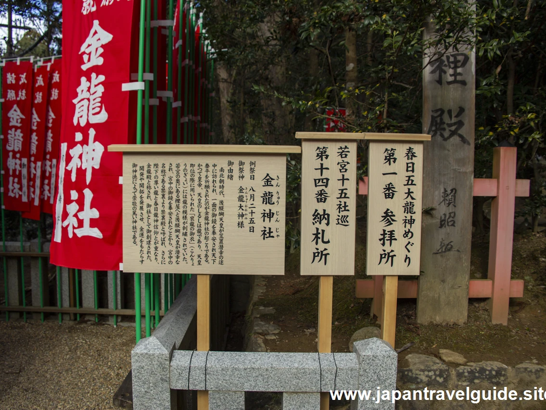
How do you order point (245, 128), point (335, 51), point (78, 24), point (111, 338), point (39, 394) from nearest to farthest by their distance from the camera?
point (78, 24) < point (39, 394) < point (111, 338) < point (335, 51) < point (245, 128)

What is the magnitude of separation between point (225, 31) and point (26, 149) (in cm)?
376

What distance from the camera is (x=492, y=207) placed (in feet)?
14.0

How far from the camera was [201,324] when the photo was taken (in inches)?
127

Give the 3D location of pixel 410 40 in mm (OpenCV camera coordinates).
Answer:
(1227, -1468, 3854)

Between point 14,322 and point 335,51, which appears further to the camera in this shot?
point 335,51

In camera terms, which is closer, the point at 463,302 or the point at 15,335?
the point at 463,302

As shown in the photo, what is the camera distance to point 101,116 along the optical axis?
3711 mm

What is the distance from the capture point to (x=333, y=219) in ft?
10.4

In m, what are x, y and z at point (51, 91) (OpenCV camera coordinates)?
(-3.52, -1.81, 6.72)

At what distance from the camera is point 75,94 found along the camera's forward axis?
3883mm

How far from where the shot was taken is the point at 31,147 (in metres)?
6.71

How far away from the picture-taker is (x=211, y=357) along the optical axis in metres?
3.08

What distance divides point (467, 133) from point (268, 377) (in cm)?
291

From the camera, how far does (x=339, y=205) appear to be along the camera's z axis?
3166mm

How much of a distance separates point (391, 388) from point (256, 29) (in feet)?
21.4

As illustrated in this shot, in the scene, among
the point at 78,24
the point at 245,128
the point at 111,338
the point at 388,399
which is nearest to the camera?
the point at 388,399

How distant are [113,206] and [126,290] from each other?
3391 millimetres

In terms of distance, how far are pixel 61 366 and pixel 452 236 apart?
4800 mm

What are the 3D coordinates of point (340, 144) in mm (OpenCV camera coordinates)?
(491, -439, 3153)

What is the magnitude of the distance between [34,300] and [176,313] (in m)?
4.20

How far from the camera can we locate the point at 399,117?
6668mm

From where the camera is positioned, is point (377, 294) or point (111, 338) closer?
point (377, 294)
